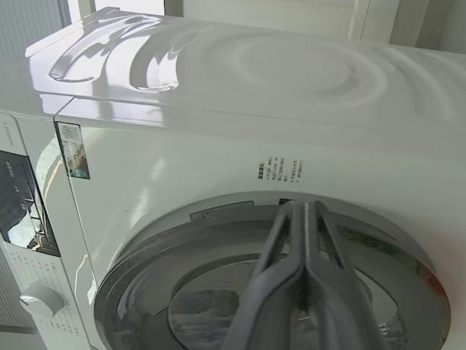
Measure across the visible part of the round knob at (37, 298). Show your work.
Real size ~ 5.6 cm
Endpoints: (25, 289), (56, 313)
Size in the image = sqrt((56 - 25)**2 + (313 - 289)**2) = 39 px
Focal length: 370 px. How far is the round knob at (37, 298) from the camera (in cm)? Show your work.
Depth = focal length * real size / size in the image = 370 * 5.6 / 39 = 53.1 cm
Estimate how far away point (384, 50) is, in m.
0.695
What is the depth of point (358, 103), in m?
0.477
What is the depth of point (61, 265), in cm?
49.9
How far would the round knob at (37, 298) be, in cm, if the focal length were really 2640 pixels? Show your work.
Depth = focal length * real size / size in the image = 2640 * 5.6 / 39 = 379.1 cm
